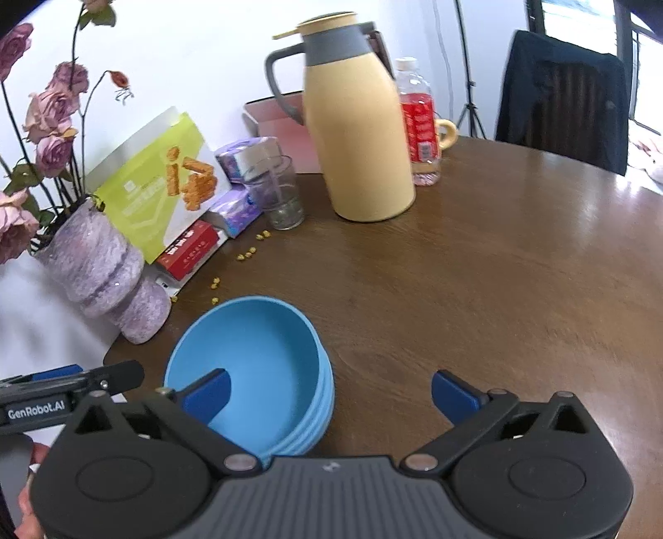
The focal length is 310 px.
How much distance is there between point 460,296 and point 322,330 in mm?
174

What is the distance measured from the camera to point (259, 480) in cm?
5.0

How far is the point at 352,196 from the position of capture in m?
0.441

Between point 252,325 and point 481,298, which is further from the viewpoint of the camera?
point 481,298

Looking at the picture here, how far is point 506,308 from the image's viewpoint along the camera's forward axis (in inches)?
12.80

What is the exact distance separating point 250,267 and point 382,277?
0.216 meters

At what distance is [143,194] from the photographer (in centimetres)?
40.7

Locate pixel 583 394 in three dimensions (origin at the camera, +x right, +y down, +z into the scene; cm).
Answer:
(26.8, 10.1, 23.7)

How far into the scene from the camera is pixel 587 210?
0.374 meters

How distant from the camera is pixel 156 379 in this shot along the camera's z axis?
0.398m

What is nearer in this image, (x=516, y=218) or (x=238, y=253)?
(x=516, y=218)

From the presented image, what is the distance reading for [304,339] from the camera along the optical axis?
278 mm

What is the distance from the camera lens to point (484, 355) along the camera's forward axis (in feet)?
0.988

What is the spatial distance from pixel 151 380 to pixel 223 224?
29.4 centimetres

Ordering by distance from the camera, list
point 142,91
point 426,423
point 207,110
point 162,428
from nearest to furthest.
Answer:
point 162,428 → point 426,423 → point 142,91 → point 207,110

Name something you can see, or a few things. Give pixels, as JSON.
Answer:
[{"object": "water bottle", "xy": [419, 125]}]

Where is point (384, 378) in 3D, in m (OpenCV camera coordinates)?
(0.055, 0.083, 0.319)

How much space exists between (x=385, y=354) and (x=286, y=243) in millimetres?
258
